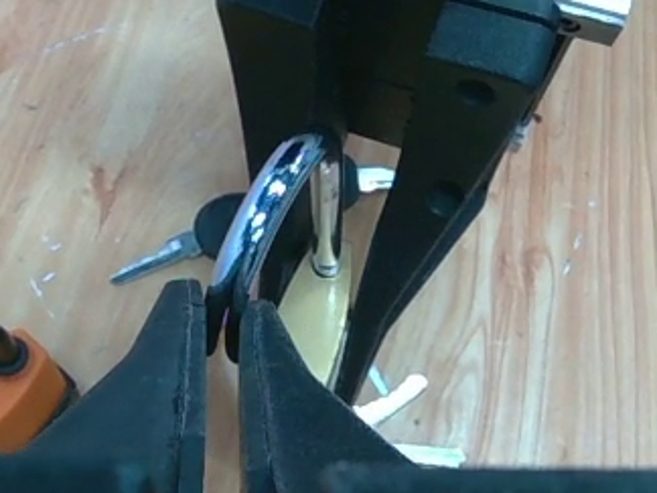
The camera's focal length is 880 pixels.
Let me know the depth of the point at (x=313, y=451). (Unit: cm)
Roughly 8.3 centimetres from the viewpoint.
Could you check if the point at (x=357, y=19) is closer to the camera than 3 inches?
no
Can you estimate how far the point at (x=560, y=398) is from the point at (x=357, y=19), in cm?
I get 14.5 centimetres.
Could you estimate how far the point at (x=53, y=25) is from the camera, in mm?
Depth: 328 millimetres.
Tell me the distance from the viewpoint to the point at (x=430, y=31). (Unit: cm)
It's 17.7 centimetres away.
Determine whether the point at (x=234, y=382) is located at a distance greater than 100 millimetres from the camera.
yes
